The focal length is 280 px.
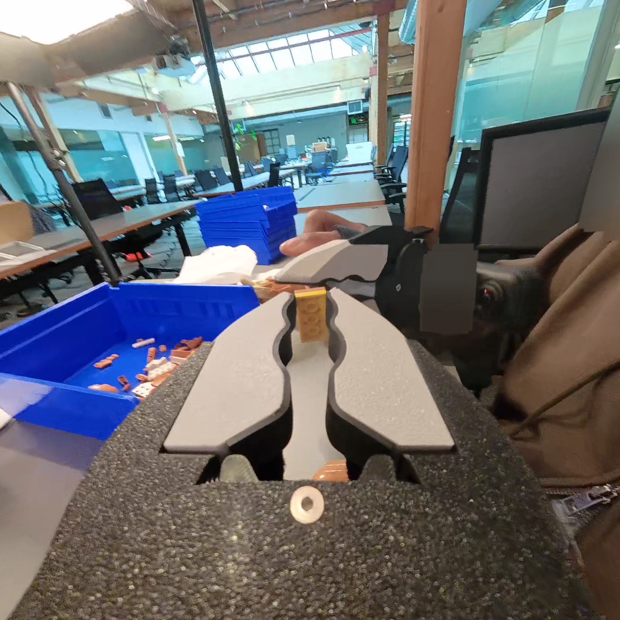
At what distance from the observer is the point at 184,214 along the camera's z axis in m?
2.95

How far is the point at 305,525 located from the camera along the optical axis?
47mm

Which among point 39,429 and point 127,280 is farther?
point 127,280

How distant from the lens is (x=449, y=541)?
0.04 metres

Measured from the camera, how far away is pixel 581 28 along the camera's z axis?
7.299 feet

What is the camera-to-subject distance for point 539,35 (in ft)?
8.86

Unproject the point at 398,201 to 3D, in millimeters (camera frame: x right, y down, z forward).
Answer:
(664, -823, 2116)

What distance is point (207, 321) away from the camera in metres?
0.44

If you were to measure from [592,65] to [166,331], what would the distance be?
328.1 cm

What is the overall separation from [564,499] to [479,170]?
0.77 meters

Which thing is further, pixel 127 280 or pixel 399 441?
pixel 127 280

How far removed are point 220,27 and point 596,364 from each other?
7.00m

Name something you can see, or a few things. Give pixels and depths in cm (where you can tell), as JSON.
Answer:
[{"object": "white bag", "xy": [219, 266]}, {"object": "monitor", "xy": [539, 184], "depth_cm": 67.8}, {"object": "blue bin", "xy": [179, 306], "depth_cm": 44.1}, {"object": "tan plate brick", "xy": [311, 318], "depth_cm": 14.8}]

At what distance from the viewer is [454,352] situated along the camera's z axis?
0.39 metres

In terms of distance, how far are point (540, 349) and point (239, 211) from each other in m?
0.86

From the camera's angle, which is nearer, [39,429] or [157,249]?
[39,429]

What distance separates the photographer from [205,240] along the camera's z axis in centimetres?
104.2

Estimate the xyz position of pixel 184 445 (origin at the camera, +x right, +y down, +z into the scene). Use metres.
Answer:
(-0.029, 0.031, 0.063)
